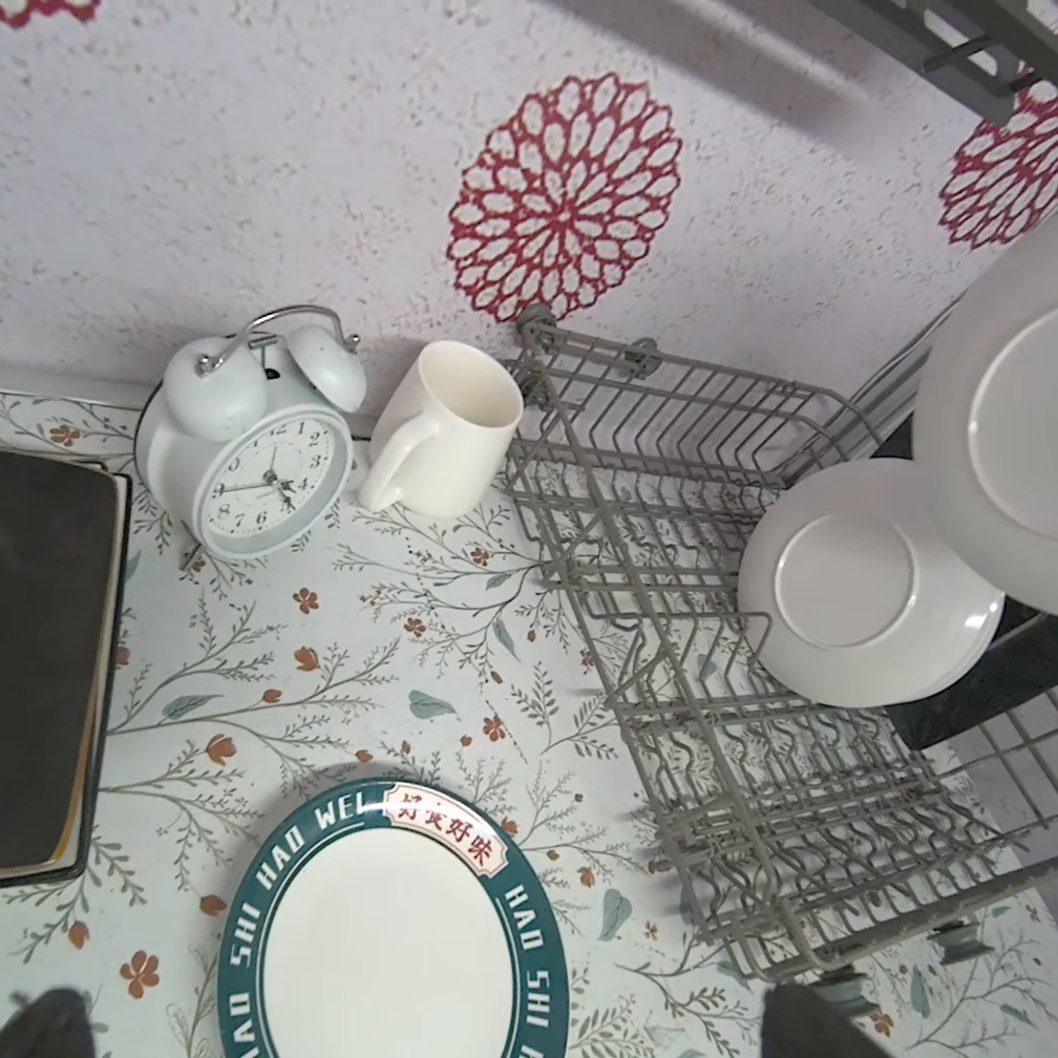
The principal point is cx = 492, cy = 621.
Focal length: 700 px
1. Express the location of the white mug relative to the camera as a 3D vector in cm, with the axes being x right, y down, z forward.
(0.1, -12.1, 43.7)
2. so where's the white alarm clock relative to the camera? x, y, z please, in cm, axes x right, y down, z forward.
(-10.0, -7.9, 33.8)
